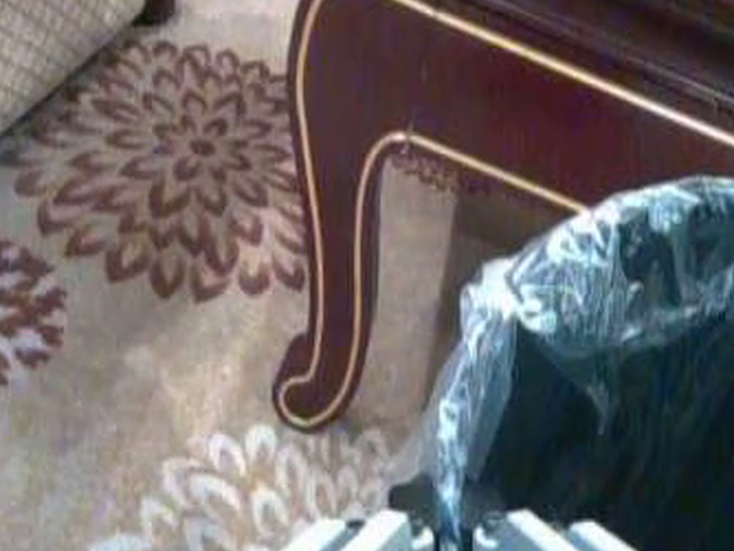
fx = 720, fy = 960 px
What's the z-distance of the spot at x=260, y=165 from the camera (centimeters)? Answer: ~114.3 centimeters
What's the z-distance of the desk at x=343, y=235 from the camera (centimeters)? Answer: ~69.9 centimeters
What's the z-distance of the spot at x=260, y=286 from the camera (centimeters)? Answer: ~96.5 centimeters
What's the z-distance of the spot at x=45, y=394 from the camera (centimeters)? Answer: ~77.9 centimeters
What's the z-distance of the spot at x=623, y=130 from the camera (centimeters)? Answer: ~60.1 centimeters
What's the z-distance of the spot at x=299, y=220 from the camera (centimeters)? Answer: ~107.6 centimeters
